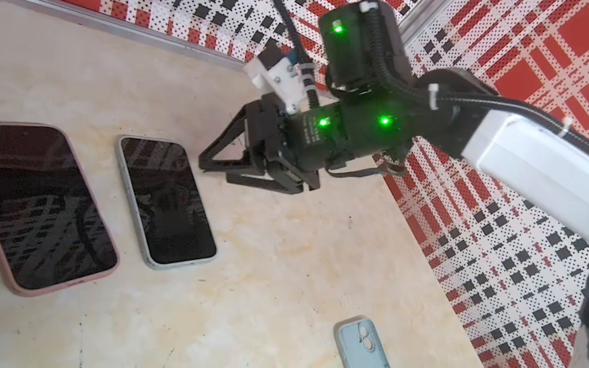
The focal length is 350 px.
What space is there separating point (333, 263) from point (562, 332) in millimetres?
480

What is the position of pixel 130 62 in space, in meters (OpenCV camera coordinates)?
(-0.204, -0.146, 0.536)

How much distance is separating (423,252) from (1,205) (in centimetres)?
70.8

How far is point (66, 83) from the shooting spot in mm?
461

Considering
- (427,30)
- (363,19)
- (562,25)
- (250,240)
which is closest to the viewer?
(363,19)

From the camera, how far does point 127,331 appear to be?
13.54 inches

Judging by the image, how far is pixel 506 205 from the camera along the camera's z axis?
2.159 ft

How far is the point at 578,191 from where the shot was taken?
9.40 inches

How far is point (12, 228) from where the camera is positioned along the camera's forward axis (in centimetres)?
33.8

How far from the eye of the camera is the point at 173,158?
0.469 m

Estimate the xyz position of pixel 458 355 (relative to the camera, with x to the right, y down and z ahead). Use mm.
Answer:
(302, 297, 594)

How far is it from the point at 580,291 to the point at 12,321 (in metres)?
0.782

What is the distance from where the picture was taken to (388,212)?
727mm

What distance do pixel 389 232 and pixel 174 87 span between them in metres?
0.431

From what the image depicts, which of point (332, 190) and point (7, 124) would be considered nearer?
point (7, 124)

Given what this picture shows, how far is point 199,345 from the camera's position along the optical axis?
1.210ft

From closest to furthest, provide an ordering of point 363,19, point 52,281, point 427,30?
point 363,19 → point 52,281 → point 427,30

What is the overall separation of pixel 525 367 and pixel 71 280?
2.504 ft

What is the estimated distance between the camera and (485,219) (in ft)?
2.255

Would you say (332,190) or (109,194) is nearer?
(109,194)

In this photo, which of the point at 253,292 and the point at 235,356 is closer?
the point at 235,356

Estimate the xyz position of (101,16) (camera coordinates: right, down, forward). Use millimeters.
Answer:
(-250, -211, 569)

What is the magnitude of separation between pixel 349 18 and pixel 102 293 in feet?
1.018
